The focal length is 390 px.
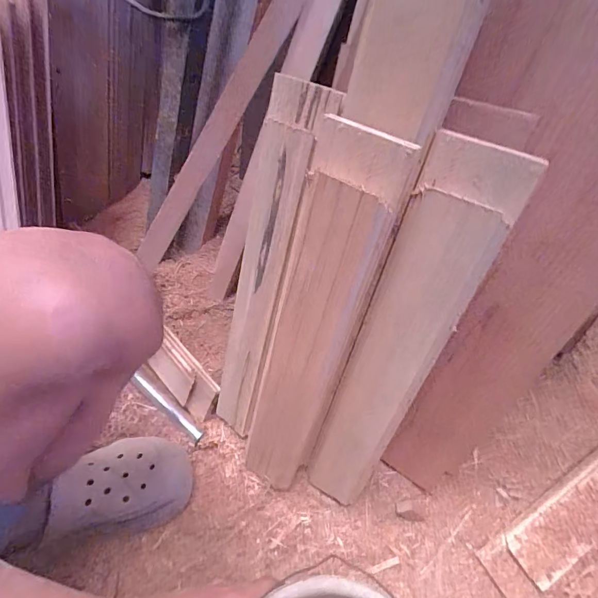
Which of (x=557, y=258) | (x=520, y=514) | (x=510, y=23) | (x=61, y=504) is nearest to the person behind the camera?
(x=510, y=23)

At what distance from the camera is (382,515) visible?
0.51m

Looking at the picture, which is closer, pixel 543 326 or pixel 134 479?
pixel 543 326

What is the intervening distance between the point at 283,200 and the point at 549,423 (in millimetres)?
521

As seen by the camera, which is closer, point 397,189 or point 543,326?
point 397,189

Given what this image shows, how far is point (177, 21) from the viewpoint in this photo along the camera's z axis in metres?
0.52

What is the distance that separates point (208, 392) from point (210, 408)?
1.11 inches

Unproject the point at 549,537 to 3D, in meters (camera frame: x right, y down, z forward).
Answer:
(0.309, 0.295, 0.479)

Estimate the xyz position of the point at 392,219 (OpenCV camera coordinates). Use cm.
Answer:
(6.9, -5.9, 28.7)

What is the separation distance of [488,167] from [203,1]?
1.417 feet

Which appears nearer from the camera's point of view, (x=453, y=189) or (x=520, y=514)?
(x=453, y=189)

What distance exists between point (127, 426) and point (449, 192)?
0.56m

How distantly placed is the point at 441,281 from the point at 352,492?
0.32 meters

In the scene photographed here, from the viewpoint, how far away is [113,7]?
60.2 cm

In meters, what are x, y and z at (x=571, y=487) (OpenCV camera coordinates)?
(0.355, 0.246, 0.506)

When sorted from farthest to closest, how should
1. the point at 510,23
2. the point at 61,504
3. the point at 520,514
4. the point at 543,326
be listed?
1. the point at 520,514
2. the point at 61,504
3. the point at 543,326
4. the point at 510,23

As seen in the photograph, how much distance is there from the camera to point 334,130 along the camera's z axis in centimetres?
27.8

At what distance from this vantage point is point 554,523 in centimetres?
48.6

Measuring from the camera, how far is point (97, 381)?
252mm

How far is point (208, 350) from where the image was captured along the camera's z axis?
0.65m

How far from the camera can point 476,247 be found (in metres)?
0.28

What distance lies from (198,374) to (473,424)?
372 mm

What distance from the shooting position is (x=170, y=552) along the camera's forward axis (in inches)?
19.70
